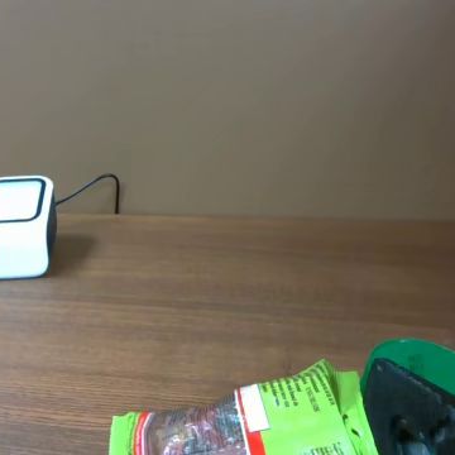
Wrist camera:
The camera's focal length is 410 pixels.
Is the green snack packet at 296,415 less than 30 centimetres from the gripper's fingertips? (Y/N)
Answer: Y
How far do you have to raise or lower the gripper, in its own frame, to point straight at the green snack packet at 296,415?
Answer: down by 12.0 centimetres
